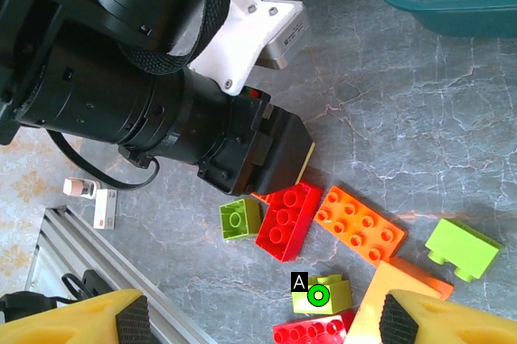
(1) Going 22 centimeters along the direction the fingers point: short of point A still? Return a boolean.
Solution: False
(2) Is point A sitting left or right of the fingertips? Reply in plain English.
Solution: Hmm, right.
